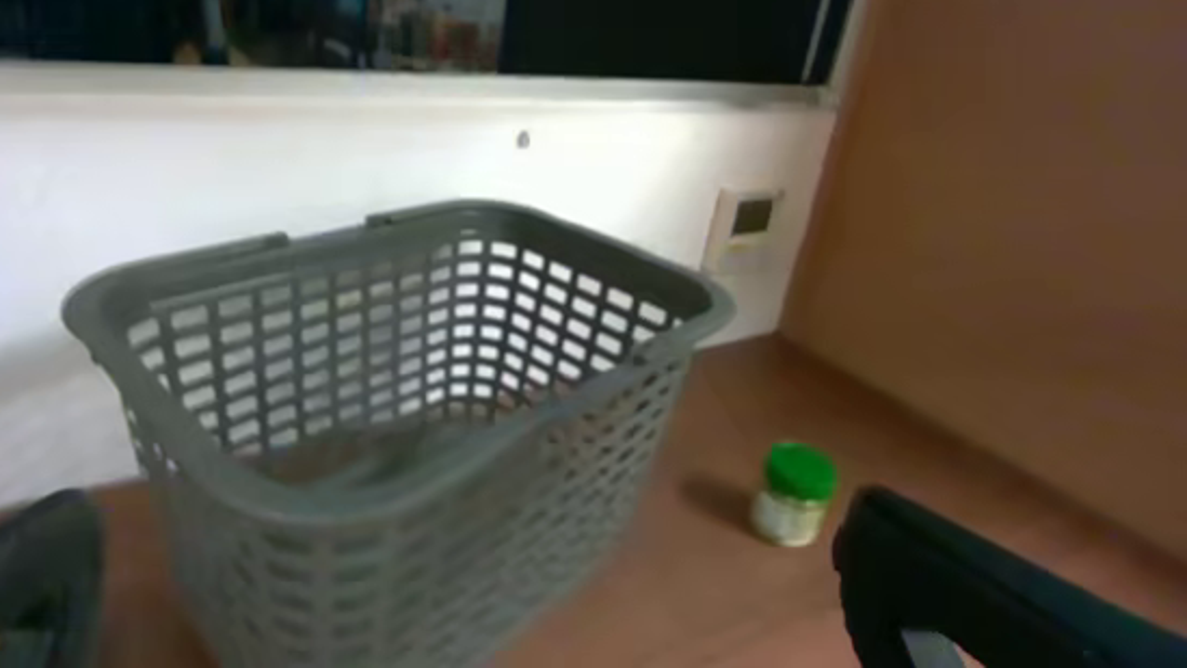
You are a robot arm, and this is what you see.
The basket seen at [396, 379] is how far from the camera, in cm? 69cm.
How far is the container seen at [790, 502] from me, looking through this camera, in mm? 689mm.
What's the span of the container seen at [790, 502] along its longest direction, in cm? 10cm.
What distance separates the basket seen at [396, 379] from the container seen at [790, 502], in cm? 41cm.
